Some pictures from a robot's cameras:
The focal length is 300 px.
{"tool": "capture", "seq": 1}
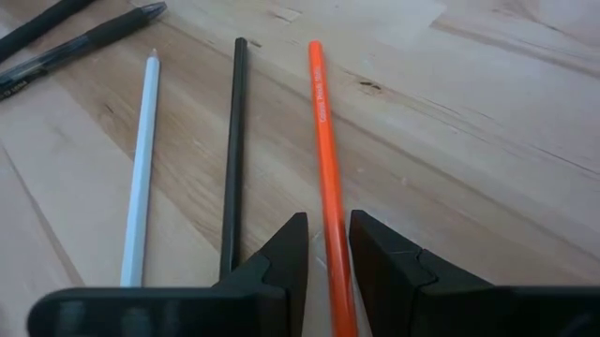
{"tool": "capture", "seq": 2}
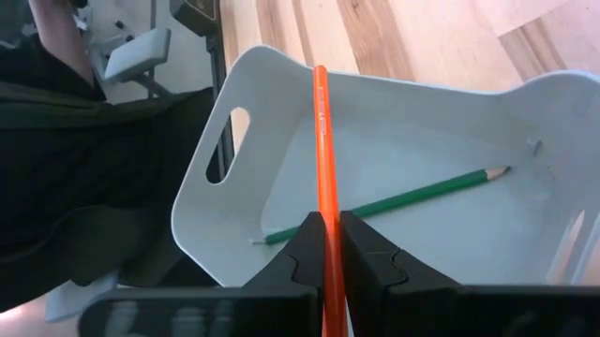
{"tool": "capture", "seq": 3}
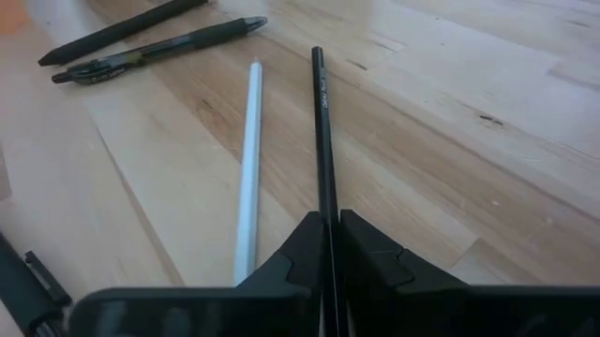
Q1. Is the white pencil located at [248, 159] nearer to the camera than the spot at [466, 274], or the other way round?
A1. The spot at [466, 274]

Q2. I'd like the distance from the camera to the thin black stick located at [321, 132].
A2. 141 mm

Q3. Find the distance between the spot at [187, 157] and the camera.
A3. 142 mm

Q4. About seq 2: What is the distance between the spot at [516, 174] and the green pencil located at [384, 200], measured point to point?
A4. 76 mm

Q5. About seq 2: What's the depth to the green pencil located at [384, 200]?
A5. 205 mm

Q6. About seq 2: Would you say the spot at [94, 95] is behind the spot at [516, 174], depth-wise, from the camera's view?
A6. Yes

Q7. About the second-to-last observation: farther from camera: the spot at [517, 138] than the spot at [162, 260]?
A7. No

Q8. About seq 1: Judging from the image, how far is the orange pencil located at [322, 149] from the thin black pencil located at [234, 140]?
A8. 42 mm

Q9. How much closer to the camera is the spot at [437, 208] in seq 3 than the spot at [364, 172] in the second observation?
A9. 107 mm

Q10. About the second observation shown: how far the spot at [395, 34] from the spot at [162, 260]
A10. 646 mm

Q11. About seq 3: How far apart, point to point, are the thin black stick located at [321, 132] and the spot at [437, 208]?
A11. 59 mm

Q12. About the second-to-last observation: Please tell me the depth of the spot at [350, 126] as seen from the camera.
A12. 236 mm

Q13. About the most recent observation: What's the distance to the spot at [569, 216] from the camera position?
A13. 108 mm

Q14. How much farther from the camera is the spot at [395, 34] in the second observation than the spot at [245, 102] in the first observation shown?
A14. 80 mm

